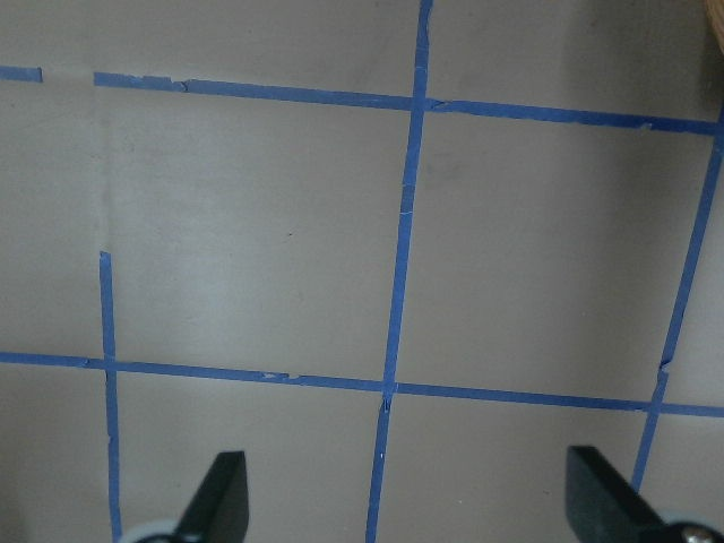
From the viewpoint of this photo, pixel [584, 462] is 134 mm away.
The camera depth at pixel [158, 514] is 502 mm.
From the lens, pixel [453, 312] is about 446 mm away.
A string stretched from pixel [158, 514] to pixel [453, 312] would measure 340 mm.
Pixel [32, 466] sits 491 mm from the camera.
The depth of pixel [660, 511] is 494 mm.
